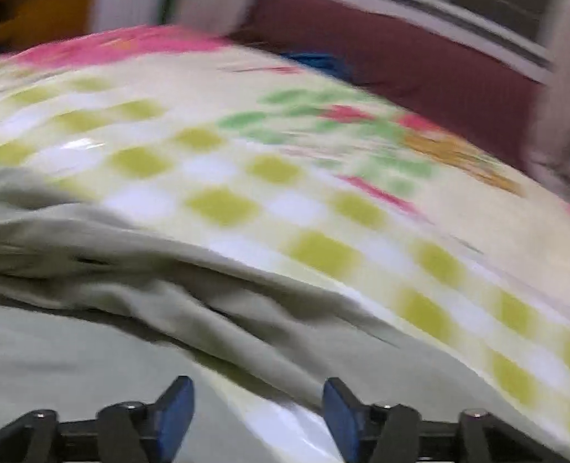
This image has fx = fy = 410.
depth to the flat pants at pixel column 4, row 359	16.1 cm
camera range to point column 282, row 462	18.9 cm
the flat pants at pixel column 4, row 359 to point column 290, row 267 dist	22.6 cm
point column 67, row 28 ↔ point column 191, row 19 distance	86.3 cm
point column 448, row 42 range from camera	163.2 cm
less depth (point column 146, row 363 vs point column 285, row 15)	point column 146, row 363
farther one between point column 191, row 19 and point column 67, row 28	point column 191, row 19
